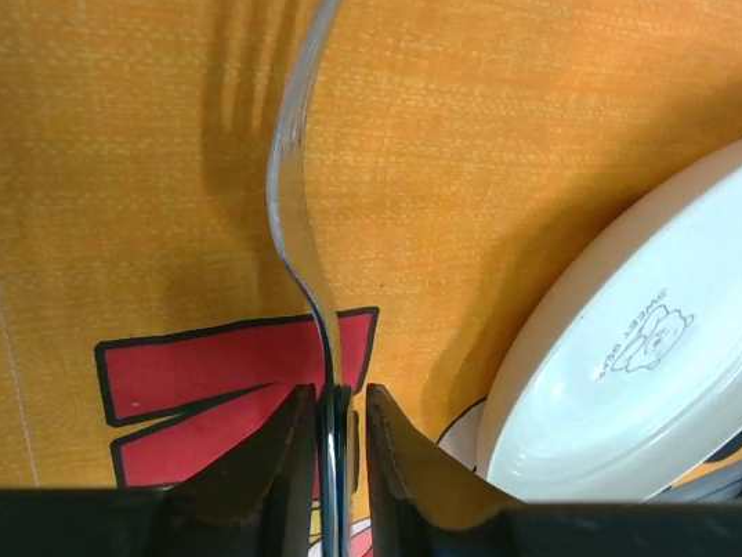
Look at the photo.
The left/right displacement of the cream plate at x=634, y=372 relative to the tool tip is 0.131 m to the right.
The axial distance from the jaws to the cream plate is 0.058 m.
